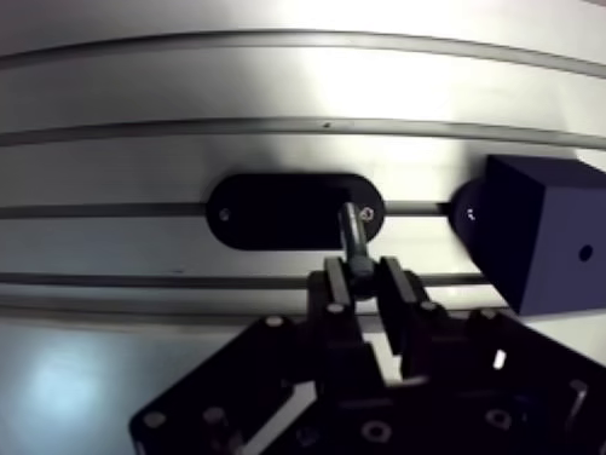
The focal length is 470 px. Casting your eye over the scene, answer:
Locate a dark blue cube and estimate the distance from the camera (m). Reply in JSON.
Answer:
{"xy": [557, 230], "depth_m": 0.215}

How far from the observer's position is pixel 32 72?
23.5 cm

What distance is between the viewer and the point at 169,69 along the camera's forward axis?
24.3 cm

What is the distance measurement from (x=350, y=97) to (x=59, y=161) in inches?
7.06

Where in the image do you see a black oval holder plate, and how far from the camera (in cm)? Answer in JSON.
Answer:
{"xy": [271, 207], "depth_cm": 25.8}

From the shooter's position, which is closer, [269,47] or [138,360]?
[269,47]

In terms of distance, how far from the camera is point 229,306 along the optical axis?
0.980ft

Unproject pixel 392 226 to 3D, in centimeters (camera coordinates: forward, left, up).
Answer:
(28.5, -5.5, 0.0)

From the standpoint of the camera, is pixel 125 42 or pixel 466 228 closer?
pixel 125 42

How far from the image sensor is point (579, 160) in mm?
274

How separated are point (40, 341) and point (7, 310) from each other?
3.6 cm

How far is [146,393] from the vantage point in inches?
12.17

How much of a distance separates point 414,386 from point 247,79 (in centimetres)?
19.5

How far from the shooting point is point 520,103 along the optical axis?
260mm

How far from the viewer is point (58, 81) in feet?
0.785

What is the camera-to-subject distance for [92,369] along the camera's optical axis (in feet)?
0.981

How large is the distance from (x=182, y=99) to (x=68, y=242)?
0.121 m

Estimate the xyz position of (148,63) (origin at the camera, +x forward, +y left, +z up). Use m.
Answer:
(0.241, 0.087, 0.093)
